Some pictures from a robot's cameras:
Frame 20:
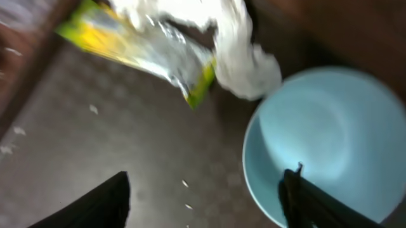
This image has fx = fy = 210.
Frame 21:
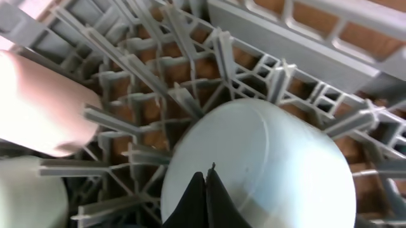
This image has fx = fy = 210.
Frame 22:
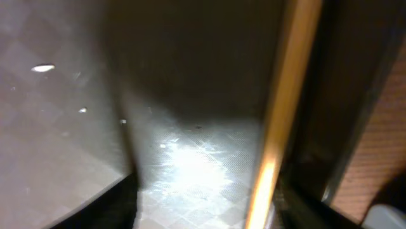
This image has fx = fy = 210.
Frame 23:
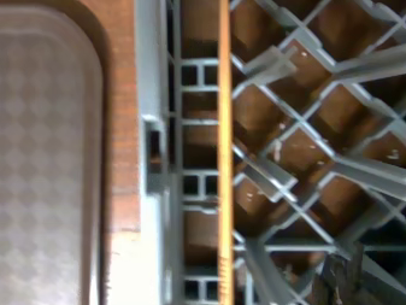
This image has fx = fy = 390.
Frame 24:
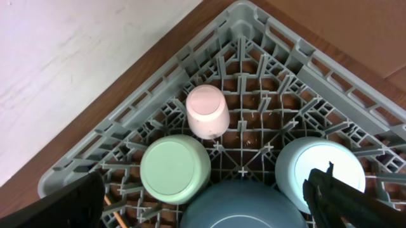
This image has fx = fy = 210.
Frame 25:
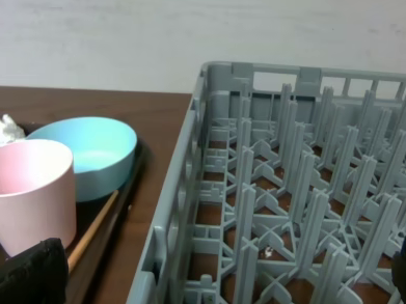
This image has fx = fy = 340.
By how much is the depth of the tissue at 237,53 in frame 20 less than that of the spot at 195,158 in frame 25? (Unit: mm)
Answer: 155 mm
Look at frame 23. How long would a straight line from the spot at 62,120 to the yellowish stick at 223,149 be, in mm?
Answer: about 108 mm
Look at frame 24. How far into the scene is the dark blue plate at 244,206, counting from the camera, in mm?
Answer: about 272 mm
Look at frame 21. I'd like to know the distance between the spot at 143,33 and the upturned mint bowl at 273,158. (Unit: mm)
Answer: about 242 mm
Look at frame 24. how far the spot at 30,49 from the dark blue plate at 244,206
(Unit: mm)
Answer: about 396 mm
